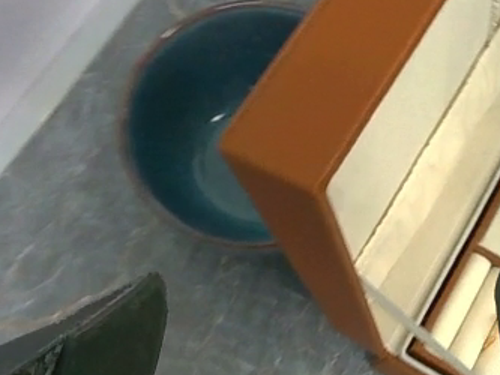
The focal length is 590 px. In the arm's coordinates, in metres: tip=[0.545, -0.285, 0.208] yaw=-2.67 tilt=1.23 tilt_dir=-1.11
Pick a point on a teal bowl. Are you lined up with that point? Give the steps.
Teal bowl: at (200, 137)
Going straight down, the gripper lands at: (321, 364)
Offset right in the image ≈ -0.073 m
Offset up in the image ≈ 0.128 m
Image right, in the arm's axes = (cos(yaw), sin(yaw)) = (cos(-2.67), sin(-2.67)) = (-0.891, -0.454)
Image up, in the arm's axes = (-sin(yaw), cos(yaw)) = (0.454, -0.891)
Move = offset right × image right + offset up × image up = -0.073 × (-0.891, -0.454) + 0.128 × (0.454, -0.891) = (0.123, -0.081) m
Goal = tip + move = (0.545, -0.285) + (0.123, -0.081) = (0.668, -0.366) m
Length of the move = √(0.123² + (-0.081)²) = 0.147 m
Lined up (within 0.02 m)? 0.147 ≥ 0.02, so no
